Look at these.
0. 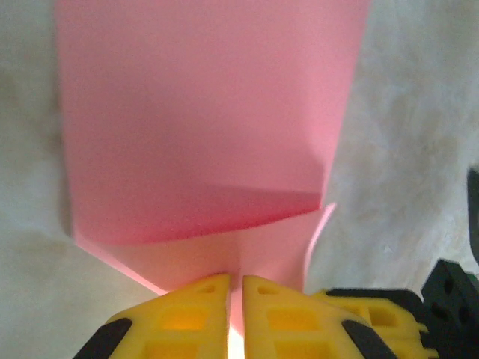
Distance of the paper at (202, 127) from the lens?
3.3 in

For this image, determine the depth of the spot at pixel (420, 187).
7.7 in

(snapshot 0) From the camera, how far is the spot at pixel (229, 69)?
3.3 in

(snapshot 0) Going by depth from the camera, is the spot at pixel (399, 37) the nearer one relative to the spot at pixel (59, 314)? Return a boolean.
false

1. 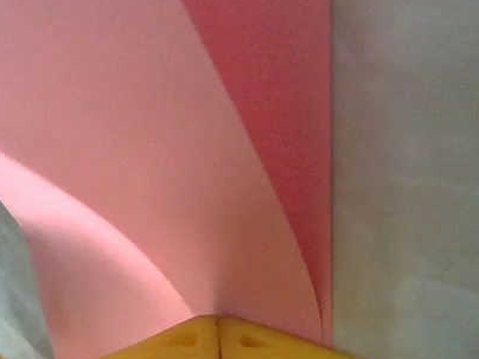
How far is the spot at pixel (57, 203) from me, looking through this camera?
4.4 in

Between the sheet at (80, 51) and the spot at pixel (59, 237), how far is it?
2.1 in

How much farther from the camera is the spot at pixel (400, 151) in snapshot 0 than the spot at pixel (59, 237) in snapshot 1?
1.7 in

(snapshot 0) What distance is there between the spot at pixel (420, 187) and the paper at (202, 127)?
6.9 in

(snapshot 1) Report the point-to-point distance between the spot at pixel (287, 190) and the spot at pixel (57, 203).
2.7 in

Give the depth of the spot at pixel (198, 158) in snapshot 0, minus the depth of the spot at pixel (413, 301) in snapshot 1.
1.0 in

